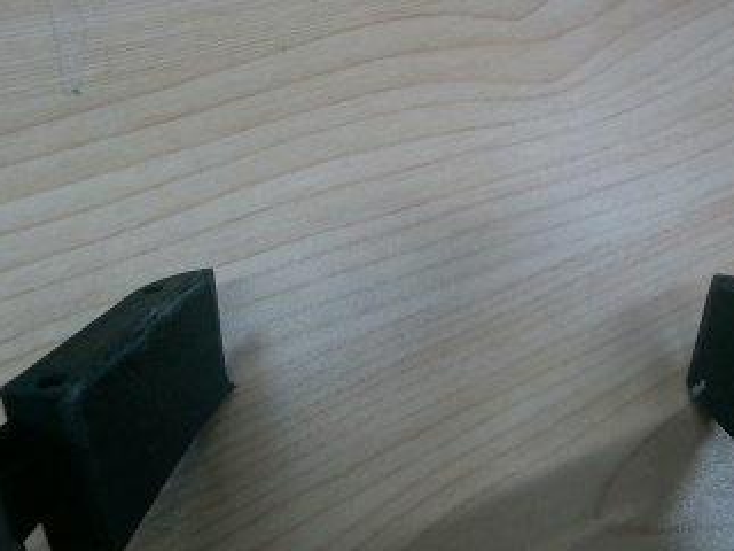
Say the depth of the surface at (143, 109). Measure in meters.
0.132 m
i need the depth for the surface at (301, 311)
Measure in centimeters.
10.5 cm
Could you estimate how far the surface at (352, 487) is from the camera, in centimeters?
9.0 cm
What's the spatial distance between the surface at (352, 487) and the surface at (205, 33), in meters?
0.126 m
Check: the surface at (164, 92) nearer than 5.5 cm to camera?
Nope
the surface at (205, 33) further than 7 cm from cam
Yep
